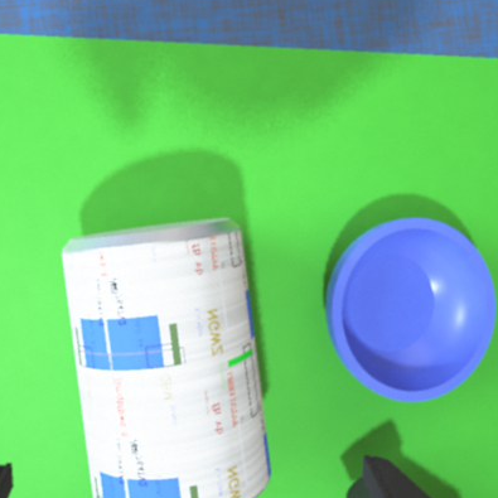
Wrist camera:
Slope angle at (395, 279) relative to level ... 0°
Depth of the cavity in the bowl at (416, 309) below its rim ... 2 cm
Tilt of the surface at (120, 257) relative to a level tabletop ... 28°
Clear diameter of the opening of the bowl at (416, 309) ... 8 cm
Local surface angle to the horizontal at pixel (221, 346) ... 25°
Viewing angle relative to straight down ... 18°
